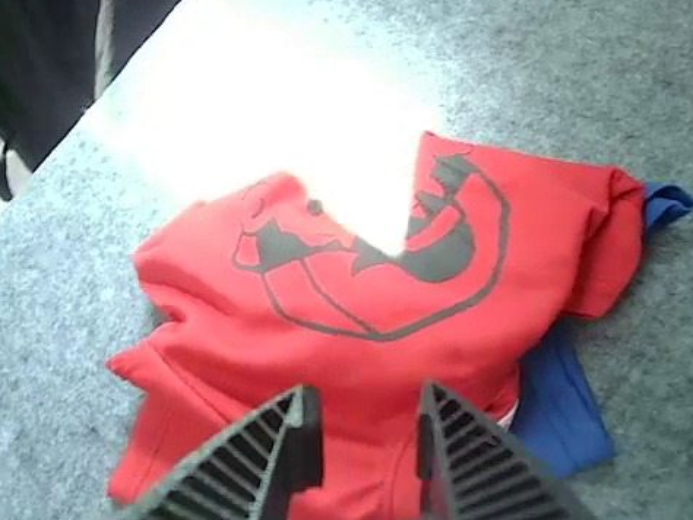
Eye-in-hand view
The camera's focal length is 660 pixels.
camera-to-red shirt at (x=376, y=288) distance (millimetres) ... 288
the blue shirt at (x=569, y=414) depth from viewpoint (millimetres) ... 292
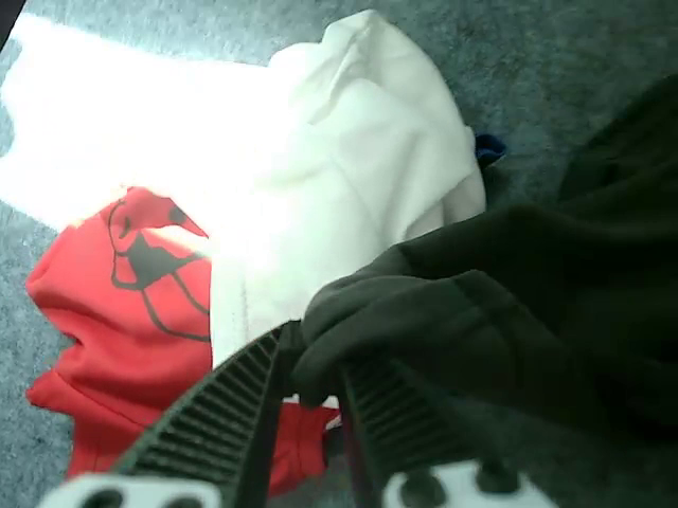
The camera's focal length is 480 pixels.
camera-to-white shirt at (x=350, y=158) distance (millimetres) ... 207
the red shirt at (x=117, y=286) depth from viewpoint (millimetres) ... 250
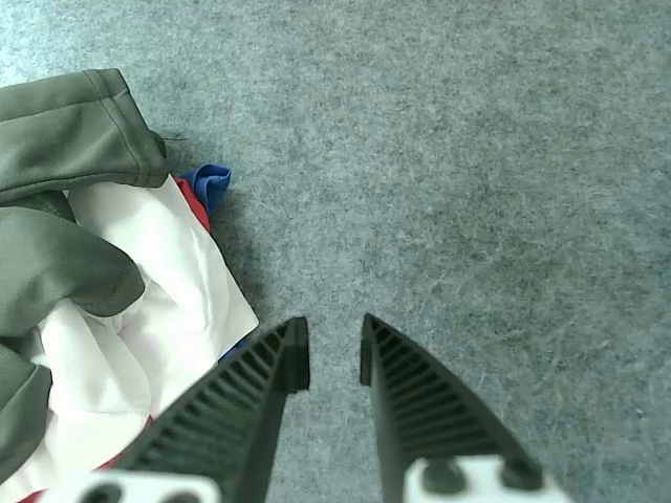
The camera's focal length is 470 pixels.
camera-to-dark grey garment at (x=63, y=136) distance (millimetres) ... 239
the white shirt at (x=136, y=346) depth from viewpoint (millimetres) ... 238
